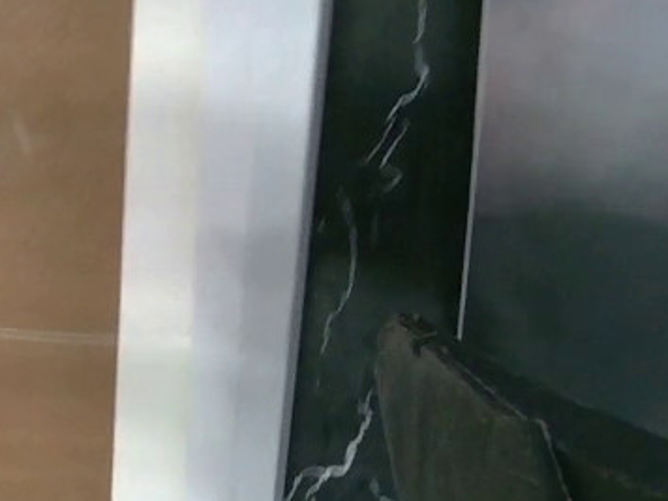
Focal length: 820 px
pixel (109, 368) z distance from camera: 20.9 cm
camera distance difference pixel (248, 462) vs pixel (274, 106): 3.8 cm
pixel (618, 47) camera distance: 17.0 cm
